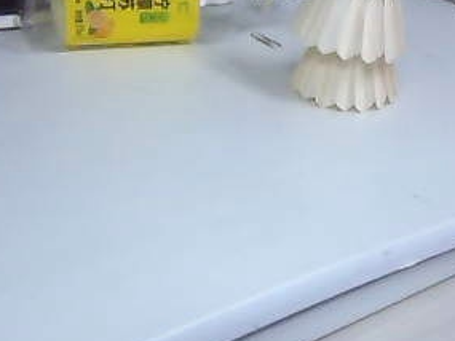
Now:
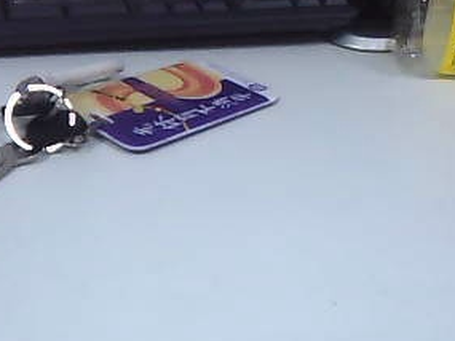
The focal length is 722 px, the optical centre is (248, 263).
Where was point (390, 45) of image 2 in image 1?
[17, 21]
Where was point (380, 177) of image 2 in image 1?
out of view
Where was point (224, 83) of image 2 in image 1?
out of view
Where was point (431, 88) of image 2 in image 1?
[60, 61]
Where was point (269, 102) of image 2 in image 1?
out of view
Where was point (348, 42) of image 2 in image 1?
out of view
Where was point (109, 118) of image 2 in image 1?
out of view
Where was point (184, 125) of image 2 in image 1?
out of view
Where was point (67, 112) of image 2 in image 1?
out of view
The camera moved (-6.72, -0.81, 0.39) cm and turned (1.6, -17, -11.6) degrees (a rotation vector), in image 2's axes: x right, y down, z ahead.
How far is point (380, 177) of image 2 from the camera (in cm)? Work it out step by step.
In image 1: out of view, so can't triangulate
Depth by eye ≈ 35.0 cm
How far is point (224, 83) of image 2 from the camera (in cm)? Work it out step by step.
In image 1: out of view, so can't triangulate
Depth by eye ≈ 41.2 cm
